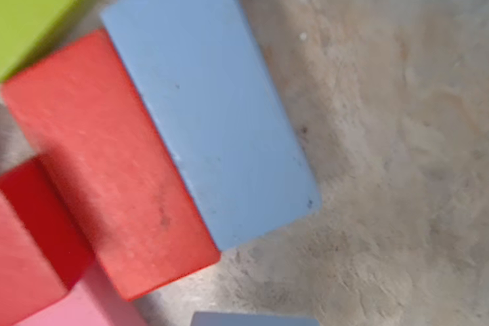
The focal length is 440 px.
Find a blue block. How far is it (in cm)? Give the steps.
Pixel: (178, 29)
Opposite edges: (157, 128), (269, 75)
Size in the image = sqrt((269 - 157)^2 + (128 - 75)^2) = 124 px
True size: about 2.9 cm
Distance = focal length * true size / size in the image = 440 * 2.9 / 124 = 10.3 cm
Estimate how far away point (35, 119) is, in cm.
10.6
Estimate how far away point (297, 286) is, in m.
0.133
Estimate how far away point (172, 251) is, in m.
0.115
